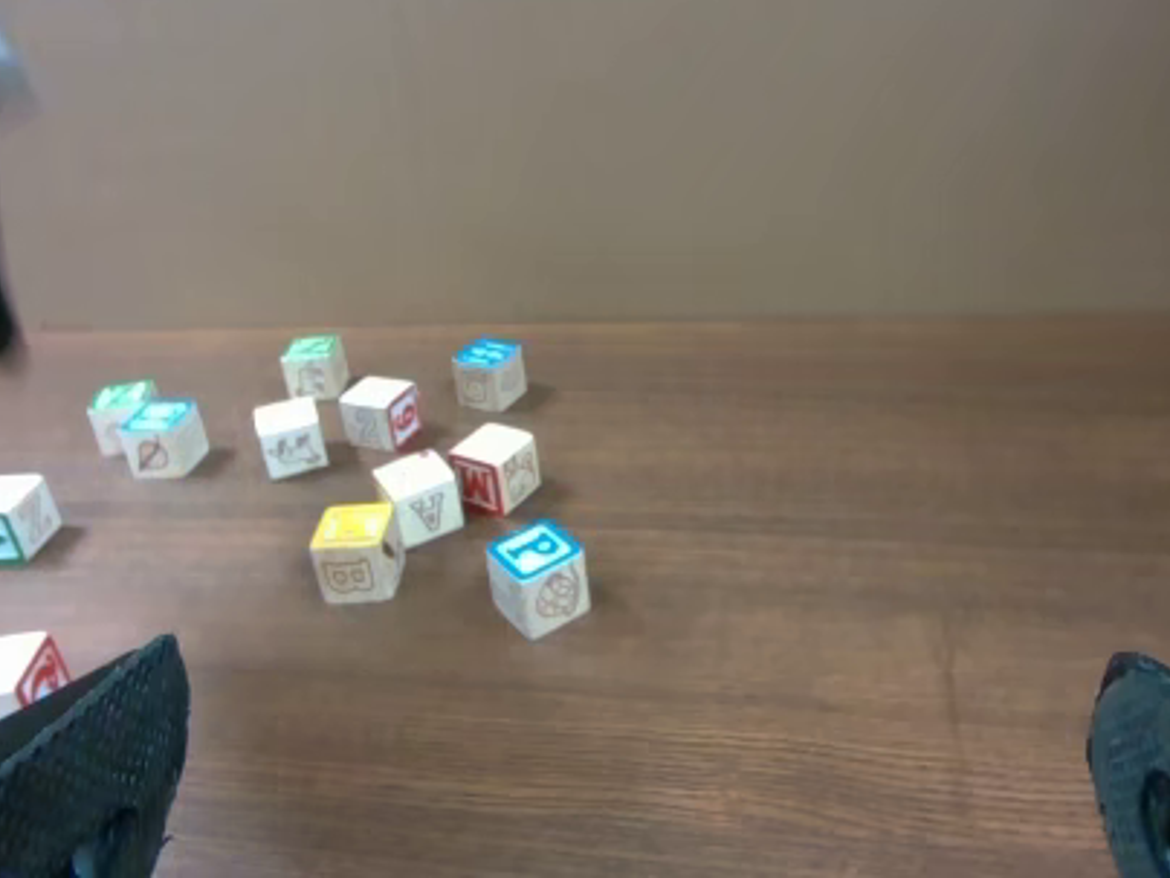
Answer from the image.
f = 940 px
(1) Suppose a tracker confused the two and placed the top cube at 490,369 at the white cube at 7,670's location. In the image, is its error toward the right or left?
Solution: left
(2) At a constant speed, which of the white cube at 7,670 or the top cube at 490,369 would the camera reach later if heading straight for it?
Solution: the top cube
(3) Tracing a straight line with your finger from the white cube at 7,670 toward the pale wooden cube at 537,557, do you move right or left?
Solution: right
(4) Counting pixel rows from the top of the image, which of the top cube at 490,369 or the white cube at 7,670 has the higher row index?
Solution: the white cube
